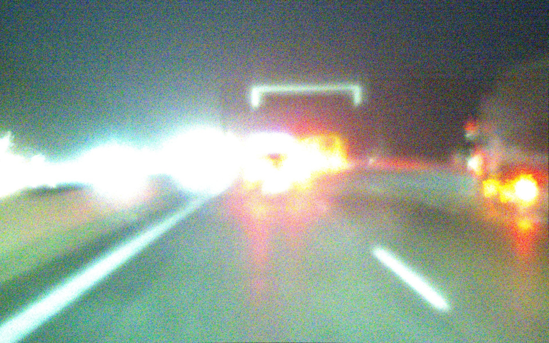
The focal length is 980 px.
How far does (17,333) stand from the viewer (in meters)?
8.14

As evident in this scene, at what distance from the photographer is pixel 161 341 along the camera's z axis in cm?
763

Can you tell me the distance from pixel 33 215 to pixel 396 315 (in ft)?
20.7

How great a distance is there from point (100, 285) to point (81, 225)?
5.53 m

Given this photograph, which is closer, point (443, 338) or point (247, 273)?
point (443, 338)

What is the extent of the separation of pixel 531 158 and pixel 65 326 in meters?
18.2

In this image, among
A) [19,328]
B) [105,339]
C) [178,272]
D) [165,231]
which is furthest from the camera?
[165,231]

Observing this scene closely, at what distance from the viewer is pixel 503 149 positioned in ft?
92.2

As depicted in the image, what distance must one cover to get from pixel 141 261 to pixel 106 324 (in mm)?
4999

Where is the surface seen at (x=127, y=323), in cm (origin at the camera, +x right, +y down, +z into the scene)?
(-126, 135, 854)

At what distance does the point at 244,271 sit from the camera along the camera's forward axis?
495 inches

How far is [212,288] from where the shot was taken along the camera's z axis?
10.9 meters

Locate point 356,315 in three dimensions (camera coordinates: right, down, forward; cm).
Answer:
(79, 137, 921)

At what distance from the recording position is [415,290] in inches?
444

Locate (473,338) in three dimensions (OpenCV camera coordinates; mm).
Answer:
(1654, 1395, 8068)

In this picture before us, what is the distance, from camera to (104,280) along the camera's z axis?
11719 mm

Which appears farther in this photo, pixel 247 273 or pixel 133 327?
pixel 247 273

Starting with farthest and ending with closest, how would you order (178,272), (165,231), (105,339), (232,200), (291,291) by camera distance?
(232,200), (165,231), (178,272), (291,291), (105,339)

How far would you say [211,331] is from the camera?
27.0ft

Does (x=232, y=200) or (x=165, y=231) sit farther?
(x=232, y=200)

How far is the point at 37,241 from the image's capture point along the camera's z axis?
13377 mm

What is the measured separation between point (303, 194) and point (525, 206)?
340 inches

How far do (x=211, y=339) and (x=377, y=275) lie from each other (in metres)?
4.61
